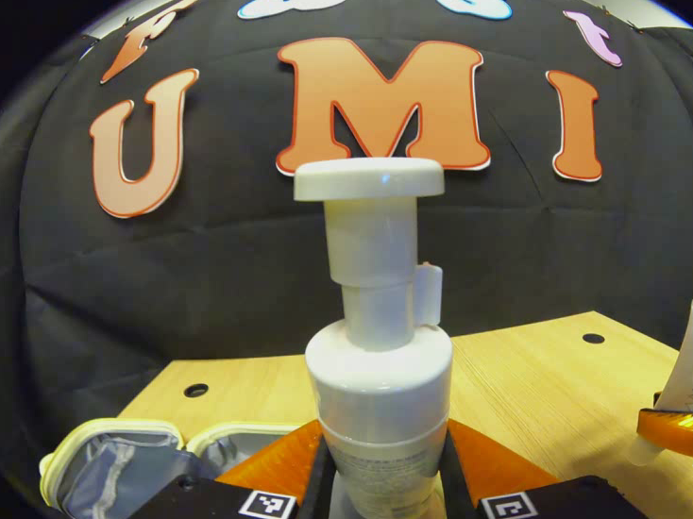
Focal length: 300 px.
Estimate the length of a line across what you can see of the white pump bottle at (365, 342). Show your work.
Real size ≈ 4.8 cm
Opposite edges: (307, 346), (449, 338)
Size in the image = √((449 − 307)² + (346 − 338)²) = 142 px
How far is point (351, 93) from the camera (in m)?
0.397
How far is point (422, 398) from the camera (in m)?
0.086
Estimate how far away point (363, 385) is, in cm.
8.2
